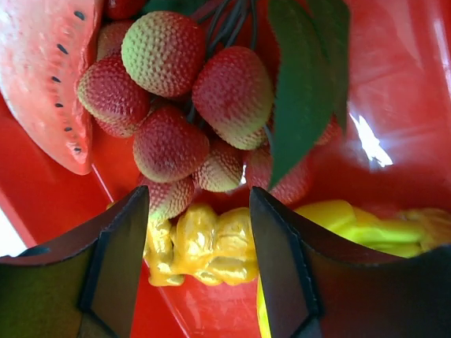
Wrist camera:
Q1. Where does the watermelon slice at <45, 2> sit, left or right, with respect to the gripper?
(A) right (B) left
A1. (B) left

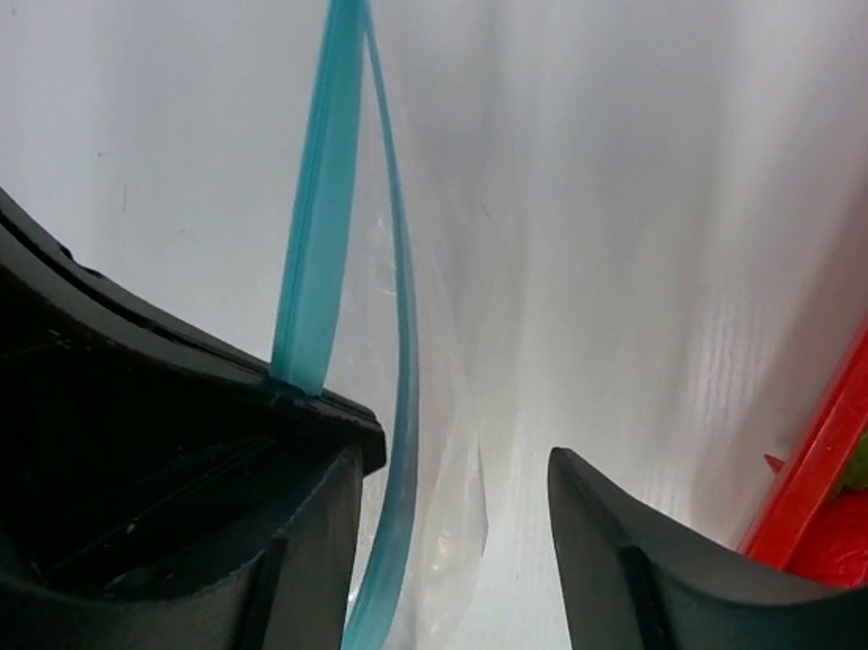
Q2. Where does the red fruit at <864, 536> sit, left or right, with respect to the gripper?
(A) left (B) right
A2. (B) right

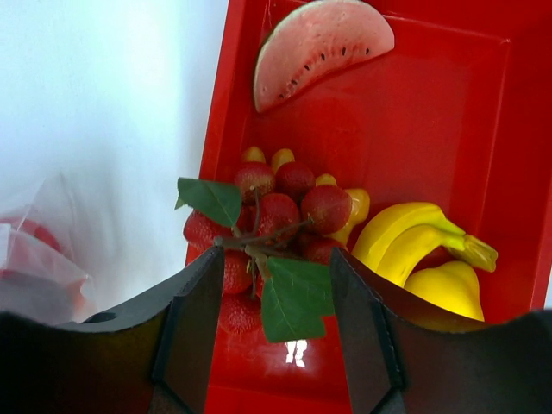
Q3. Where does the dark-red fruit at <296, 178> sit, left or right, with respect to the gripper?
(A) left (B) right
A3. (B) right

